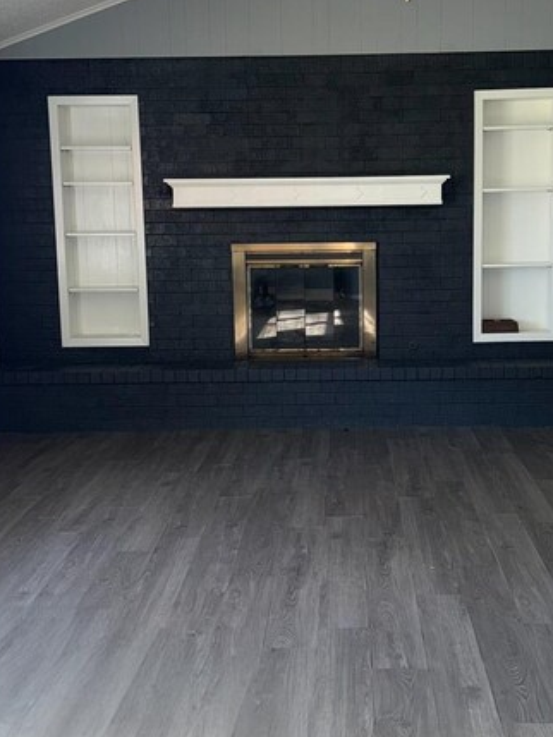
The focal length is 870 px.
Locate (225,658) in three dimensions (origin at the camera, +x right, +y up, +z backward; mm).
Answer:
(-162, -955, -2943)

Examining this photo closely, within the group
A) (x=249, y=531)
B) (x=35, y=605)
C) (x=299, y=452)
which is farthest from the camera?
(x=299, y=452)

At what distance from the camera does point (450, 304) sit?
5889mm

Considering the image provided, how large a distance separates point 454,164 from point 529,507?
2.54m

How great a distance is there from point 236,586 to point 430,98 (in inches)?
143

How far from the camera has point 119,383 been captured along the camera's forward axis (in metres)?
5.86

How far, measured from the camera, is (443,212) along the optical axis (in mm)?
5770

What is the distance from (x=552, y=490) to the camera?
4.44 metres

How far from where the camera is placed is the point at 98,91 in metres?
5.87

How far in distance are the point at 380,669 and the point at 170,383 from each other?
3.30 meters

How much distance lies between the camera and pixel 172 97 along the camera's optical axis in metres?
5.81

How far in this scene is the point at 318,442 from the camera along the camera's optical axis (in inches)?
216

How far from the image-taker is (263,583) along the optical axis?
11.5 ft

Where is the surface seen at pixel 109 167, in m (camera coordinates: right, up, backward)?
(-1.16, 1.41, -6.12)

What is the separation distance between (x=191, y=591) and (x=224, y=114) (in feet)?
11.4

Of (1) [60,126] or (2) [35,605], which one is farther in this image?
(1) [60,126]

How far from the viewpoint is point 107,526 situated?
13.8 feet

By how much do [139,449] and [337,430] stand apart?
50.0 inches

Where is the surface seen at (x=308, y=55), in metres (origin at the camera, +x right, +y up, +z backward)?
(0.21, 2.07, -5.68)

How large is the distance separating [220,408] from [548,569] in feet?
9.24

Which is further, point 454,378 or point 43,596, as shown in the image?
point 454,378

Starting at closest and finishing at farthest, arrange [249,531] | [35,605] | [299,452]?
[35,605], [249,531], [299,452]

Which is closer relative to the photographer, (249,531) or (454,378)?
(249,531)
